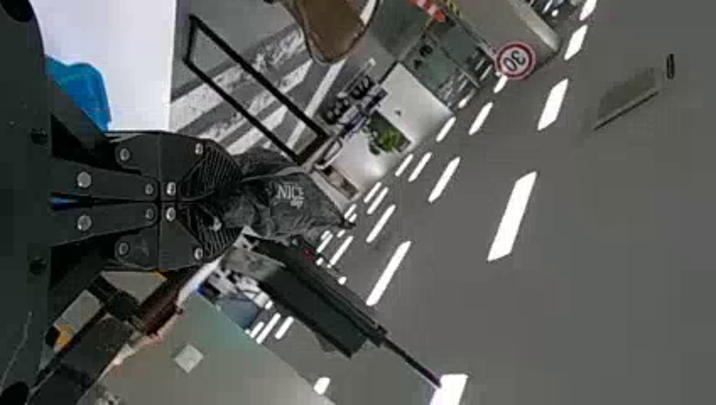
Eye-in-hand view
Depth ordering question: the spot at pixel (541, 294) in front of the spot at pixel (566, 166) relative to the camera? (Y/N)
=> Y
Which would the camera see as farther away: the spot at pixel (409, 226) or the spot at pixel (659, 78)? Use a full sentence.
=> As for the spot at pixel (409, 226) and the spot at pixel (659, 78), the farther away is the spot at pixel (409, 226).
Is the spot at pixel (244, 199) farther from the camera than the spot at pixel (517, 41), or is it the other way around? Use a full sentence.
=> Of the spot at pixel (244, 199) and the spot at pixel (517, 41), the one with the larger depth is the spot at pixel (517, 41).
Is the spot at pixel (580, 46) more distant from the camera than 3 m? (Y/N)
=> Y
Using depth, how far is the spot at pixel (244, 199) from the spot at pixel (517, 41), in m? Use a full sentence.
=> The distance of the spot at pixel (244, 199) from the spot at pixel (517, 41) is about 8.22 m.
